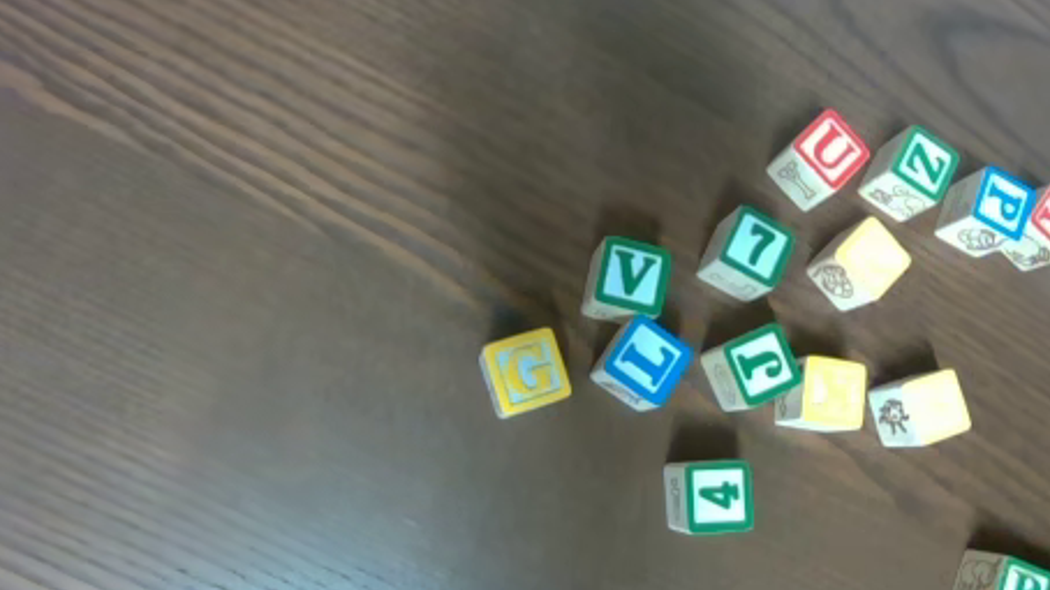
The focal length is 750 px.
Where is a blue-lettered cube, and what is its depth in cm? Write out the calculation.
Position in the image: (639, 371)
Opposite edges: (620, 400), (664, 332)
Apparent size = √((664 - 620)² + (400 - 332)²) = 81 px
Real size ≈ 3.5 cm
Depth = focal length · real size / apparent size = 750 · 3.5 / 81 = 32.4 cm
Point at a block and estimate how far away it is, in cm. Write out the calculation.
Position in the image: (526, 378)
Opposite edges: (486, 385), (561, 360)
Apparent size = √((561 - 486)² + (385 - 360)²) = 79 px
Real size ≈ 3.2 cm
Depth = focal length · real size / apparent size = 750 · 3.2 / 79 = 30.4 cm
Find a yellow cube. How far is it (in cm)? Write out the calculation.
Position in the image: (819, 406)
Opposite edges: (791, 390), (863, 399)
Apparent size = √((863 - 791)² + (399 - 390)²) = 73 px
Real size ≈ 3.4 cm
Depth = focal length · real size / apparent size = 750 · 3.4 / 73 = 34.9 cm
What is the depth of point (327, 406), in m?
0.320
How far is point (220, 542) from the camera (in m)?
0.307
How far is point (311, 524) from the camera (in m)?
0.315
